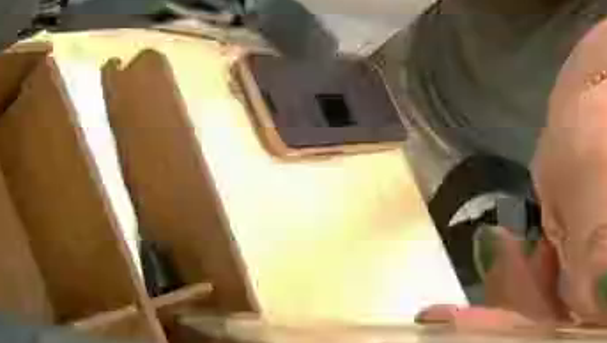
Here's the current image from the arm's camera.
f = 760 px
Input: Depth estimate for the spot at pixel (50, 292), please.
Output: About 30.8 centimeters.
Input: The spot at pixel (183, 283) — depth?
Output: About 28.5 centimeters.
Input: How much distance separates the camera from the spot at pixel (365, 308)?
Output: About 48.2 centimeters.
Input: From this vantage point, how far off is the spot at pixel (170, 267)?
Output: About 29.0 centimeters.
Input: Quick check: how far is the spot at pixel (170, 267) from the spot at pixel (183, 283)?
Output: About 0.9 centimeters.
